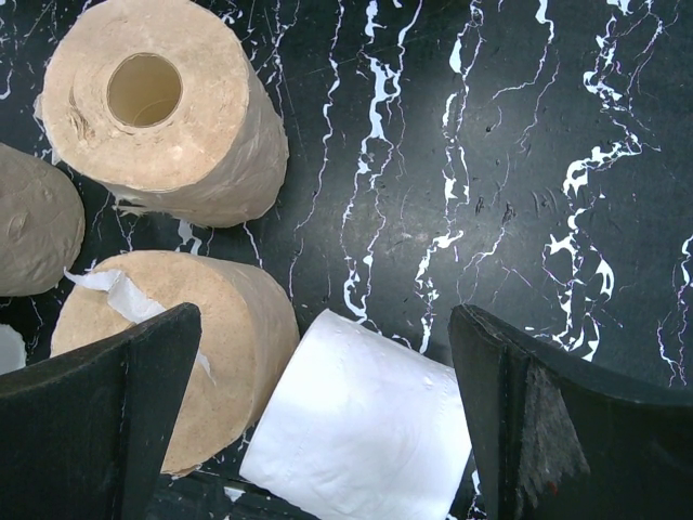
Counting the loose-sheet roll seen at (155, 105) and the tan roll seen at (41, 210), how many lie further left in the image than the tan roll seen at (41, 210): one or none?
none
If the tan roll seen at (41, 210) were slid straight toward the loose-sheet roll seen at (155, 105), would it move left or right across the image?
right
